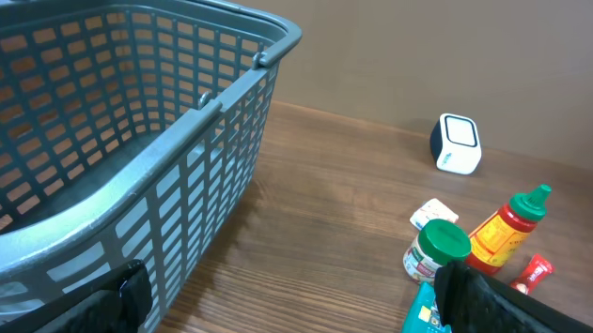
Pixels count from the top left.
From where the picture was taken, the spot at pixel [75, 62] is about 412mm away.
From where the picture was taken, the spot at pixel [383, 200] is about 585mm away.
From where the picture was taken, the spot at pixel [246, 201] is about 525mm away.
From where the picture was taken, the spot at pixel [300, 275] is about 435mm away.
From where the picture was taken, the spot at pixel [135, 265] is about 89mm away.
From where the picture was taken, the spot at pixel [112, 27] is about 441mm away.
